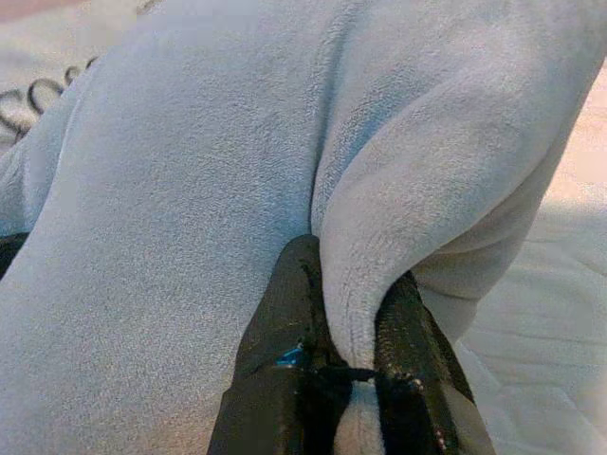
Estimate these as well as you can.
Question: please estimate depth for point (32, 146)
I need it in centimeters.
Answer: 12.7

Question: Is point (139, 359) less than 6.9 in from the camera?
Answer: Yep

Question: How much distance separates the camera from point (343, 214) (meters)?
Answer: 0.076

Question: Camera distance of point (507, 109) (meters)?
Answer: 0.076

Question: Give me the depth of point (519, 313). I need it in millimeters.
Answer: 293

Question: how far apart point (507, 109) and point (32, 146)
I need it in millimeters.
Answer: 140

